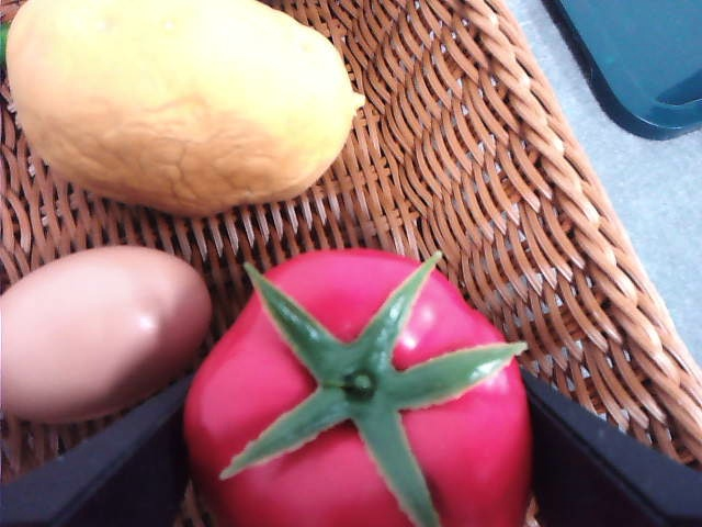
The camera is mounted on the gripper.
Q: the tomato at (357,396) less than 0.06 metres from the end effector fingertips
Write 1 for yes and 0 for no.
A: 1
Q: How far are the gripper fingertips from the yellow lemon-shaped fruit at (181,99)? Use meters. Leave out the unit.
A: 0.084
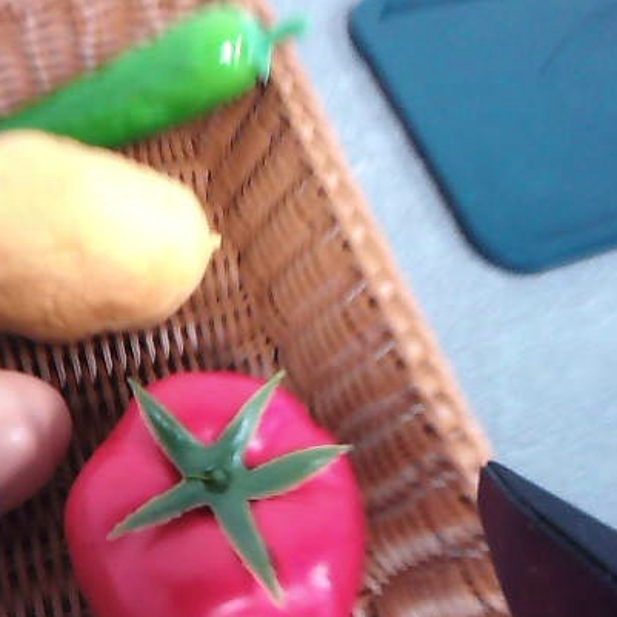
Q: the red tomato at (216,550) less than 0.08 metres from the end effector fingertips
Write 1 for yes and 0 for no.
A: 1
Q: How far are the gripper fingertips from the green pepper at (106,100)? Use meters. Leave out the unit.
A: 0.169
